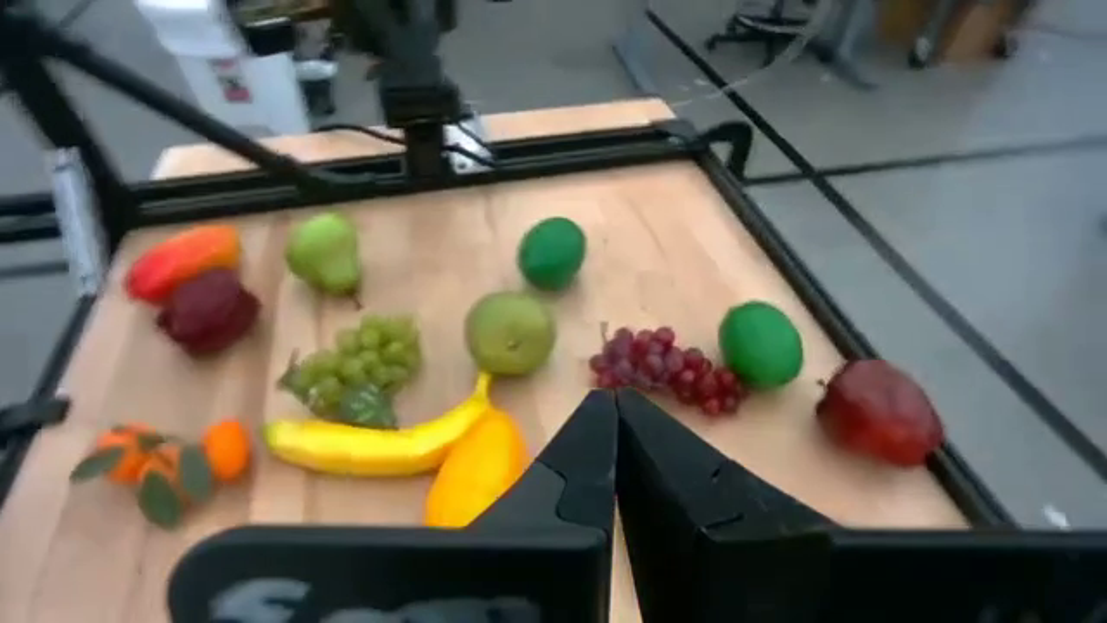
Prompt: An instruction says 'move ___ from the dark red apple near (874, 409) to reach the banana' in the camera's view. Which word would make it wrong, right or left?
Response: right

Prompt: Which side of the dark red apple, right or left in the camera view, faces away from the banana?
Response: right

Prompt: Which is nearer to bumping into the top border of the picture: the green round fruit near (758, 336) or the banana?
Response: the green round fruit

